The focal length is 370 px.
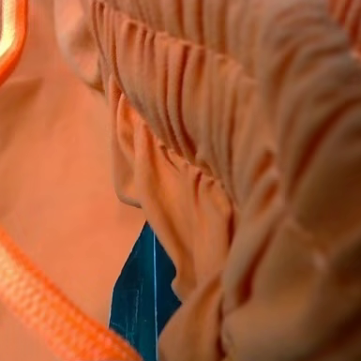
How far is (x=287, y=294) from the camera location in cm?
6.5

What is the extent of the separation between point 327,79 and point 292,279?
0.119 feet

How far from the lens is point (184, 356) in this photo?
6.9 centimetres

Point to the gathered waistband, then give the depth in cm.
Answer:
(286, 159), 6.9 cm

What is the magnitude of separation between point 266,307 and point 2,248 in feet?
0.203

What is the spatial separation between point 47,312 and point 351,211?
6.3 centimetres

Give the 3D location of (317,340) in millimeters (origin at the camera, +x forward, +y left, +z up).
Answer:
(59, -22, -26)

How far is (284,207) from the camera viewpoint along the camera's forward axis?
2.72 inches

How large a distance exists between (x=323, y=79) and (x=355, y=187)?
2.0cm

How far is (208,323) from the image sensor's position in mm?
73

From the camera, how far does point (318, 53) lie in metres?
0.070

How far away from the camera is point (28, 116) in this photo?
254 mm

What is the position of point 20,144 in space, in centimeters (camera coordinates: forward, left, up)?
(24.8, 10.9, 2.5)

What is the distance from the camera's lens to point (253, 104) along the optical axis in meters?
0.079

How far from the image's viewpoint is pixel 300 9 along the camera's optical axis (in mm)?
74
